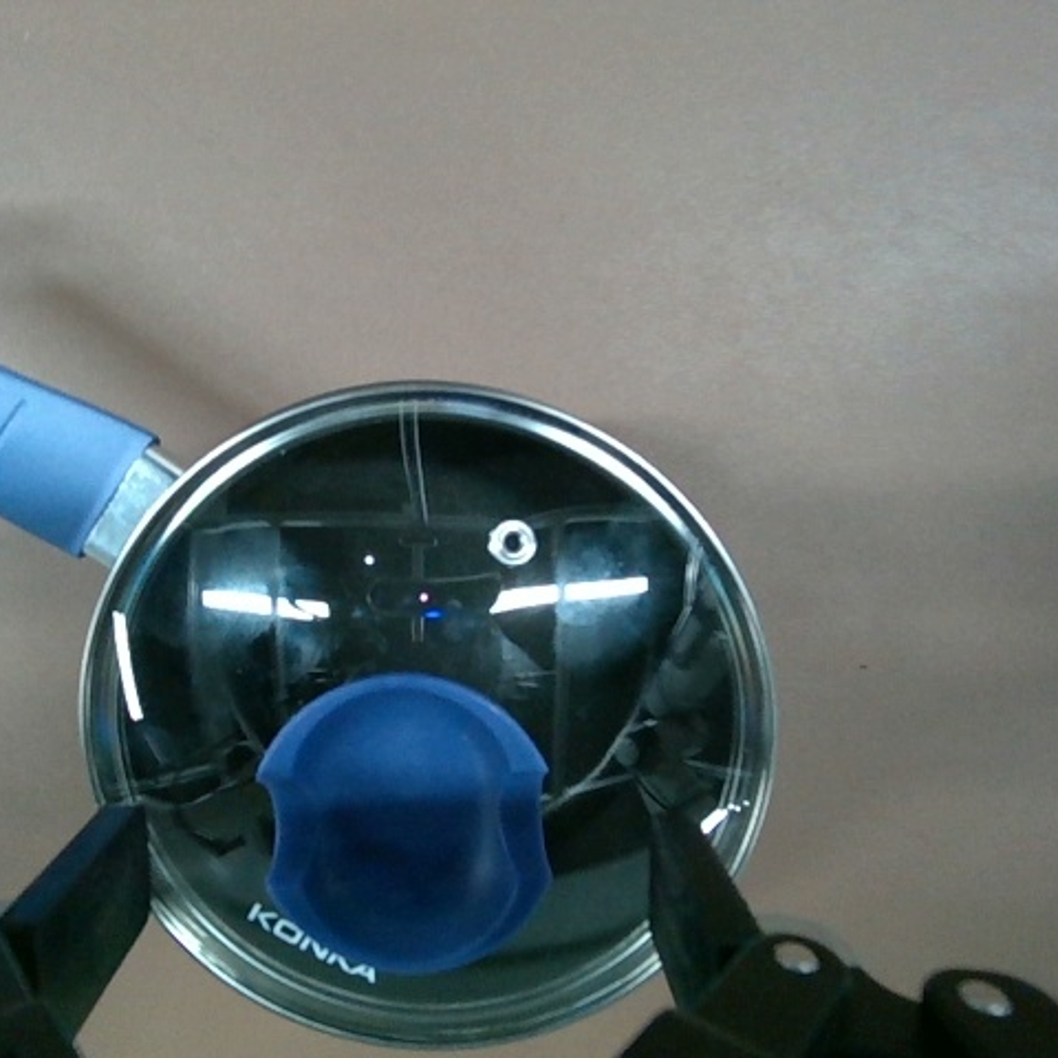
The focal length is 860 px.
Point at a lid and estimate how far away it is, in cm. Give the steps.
Position in the image: (459, 541)
Endpoints: (282, 415), (581, 1013)
Apparent size = sqrt((581 - 282)^2 + (1013 - 415)^2) = 669 px
Physical size: about 16.5 cm
Distance = focal length * physical size / apparent size = 860 * 16.5 / 669 = 21.2 cm
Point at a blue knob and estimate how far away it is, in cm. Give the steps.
Position in the image: (411, 865)
Endpoints: (398, 674), (410, 972)
Apparent size = sqrt((410 - 398)^2 + (972 - 674)^2) = 298 px
Physical size: about 6.1 cm
Distance = focal length * physical size / apparent size = 860 * 6.1 / 298 = 17.6 cm
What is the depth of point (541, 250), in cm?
27.7
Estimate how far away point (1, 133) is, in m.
0.276
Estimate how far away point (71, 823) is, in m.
0.311
